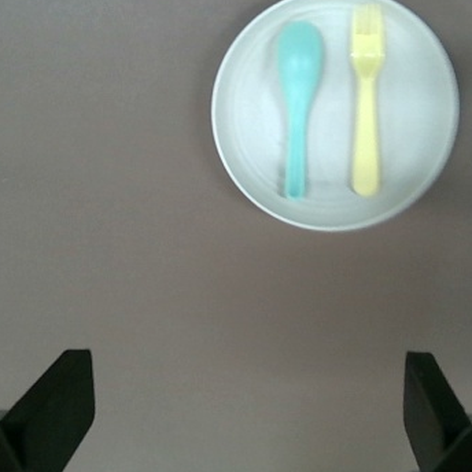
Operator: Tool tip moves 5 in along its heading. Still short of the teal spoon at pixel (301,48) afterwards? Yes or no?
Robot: Yes
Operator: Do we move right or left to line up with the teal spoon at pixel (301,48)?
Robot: Pretty sure it's right.
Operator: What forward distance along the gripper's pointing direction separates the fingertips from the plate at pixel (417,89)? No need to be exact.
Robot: Something like 29 cm.
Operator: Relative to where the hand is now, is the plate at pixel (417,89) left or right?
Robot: Hmm, right.
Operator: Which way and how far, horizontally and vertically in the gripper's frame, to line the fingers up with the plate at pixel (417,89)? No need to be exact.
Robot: Go 12 cm to the right and 12 cm up.
